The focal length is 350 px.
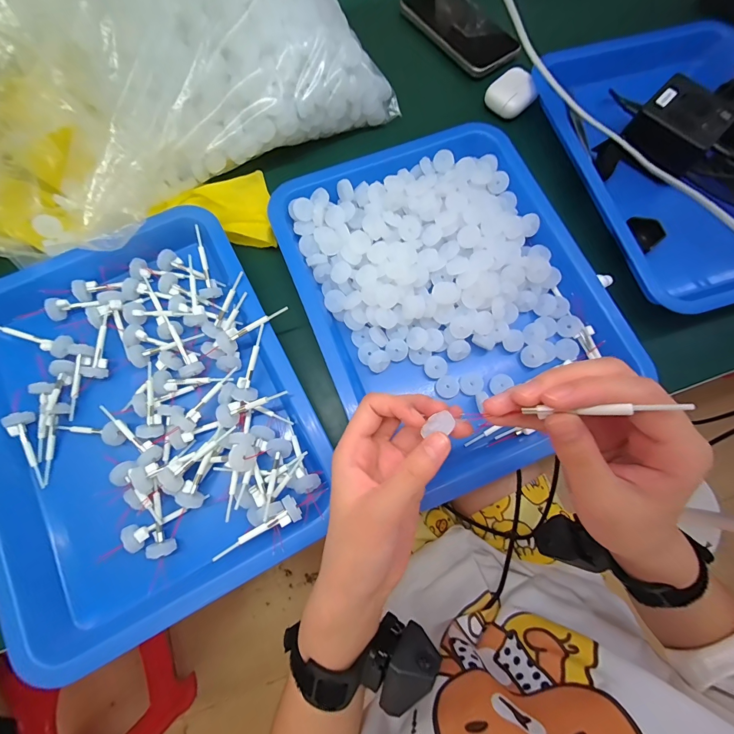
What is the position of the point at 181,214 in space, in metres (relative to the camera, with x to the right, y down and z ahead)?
(-0.178, -0.146, 0.333)

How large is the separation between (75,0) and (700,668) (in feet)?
2.54

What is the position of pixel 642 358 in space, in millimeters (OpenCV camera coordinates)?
(238, -7, 299)

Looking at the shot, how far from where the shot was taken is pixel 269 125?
1.125 feet

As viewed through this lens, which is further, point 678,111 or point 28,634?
point 678,111

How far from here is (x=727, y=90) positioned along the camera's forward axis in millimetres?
369

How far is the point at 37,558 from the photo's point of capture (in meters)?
0.28

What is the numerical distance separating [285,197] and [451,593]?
468mm

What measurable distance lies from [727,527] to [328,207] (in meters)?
1.18

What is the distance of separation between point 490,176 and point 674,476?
313 mm

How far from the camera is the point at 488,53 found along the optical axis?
1.467ft

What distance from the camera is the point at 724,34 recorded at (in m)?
0.40

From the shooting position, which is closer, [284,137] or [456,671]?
[456,671]

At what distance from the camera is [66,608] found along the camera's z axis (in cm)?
27.4

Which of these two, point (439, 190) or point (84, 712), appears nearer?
point (439, 190)

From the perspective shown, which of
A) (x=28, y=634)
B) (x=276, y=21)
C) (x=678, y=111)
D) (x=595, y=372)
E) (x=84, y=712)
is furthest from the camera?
(x=84, y=712)

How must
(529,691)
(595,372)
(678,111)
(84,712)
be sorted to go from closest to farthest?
(595,372) → (529,691) → (678,111) → (84,712)

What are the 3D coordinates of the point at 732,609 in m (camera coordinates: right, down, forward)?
(0.290, 0.192, 0.275)

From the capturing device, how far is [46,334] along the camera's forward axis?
0.32m

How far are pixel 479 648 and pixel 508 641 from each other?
0.03 metres

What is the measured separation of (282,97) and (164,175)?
150 millimetres

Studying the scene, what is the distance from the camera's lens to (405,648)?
23.1 cm

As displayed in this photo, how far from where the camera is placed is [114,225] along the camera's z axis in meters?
0.30
